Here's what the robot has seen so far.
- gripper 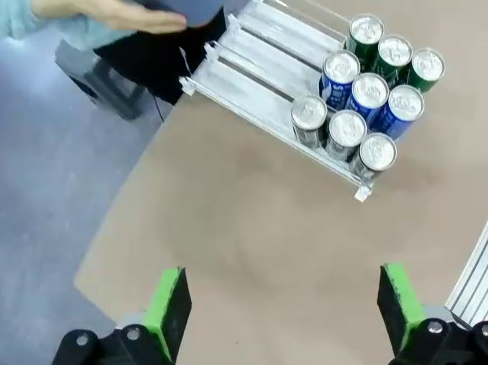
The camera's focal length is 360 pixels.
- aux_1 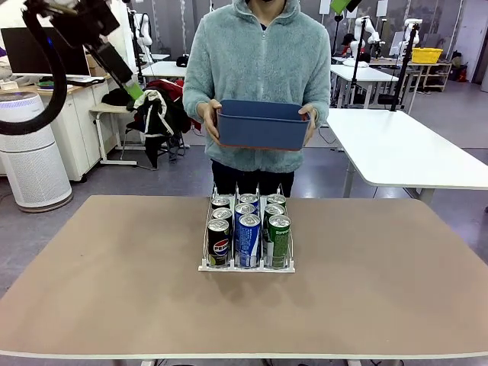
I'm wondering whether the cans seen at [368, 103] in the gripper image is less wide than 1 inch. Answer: no
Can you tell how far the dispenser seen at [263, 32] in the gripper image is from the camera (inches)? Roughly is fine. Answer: The dispenser seen at [263, 32] in the gripper image sits about 26 inches away.
